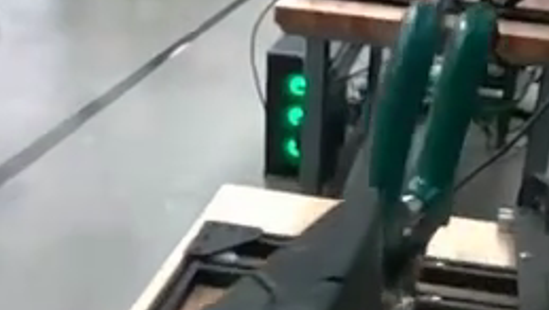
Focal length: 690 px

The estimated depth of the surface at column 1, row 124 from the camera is 10.0 ft.
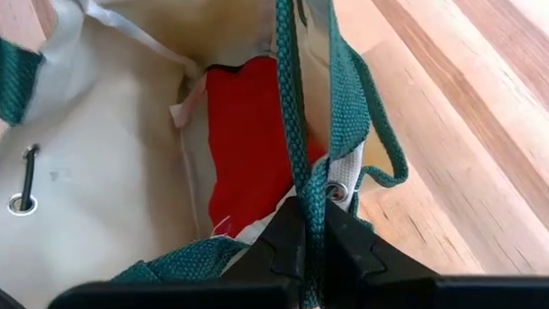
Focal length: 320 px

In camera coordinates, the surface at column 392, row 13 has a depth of 0.8 ft.
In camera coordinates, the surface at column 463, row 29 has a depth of 0.7 ft.
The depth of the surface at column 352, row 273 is 0.2 ft.
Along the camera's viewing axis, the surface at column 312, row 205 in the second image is 0.3 ft out.
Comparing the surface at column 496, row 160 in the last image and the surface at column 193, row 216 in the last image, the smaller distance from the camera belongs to the surface at column 496, row 160 in the last image.
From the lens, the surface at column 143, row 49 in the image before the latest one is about 12.9 ft away.
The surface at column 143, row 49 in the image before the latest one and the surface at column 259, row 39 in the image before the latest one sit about 2.1 ft from each other.
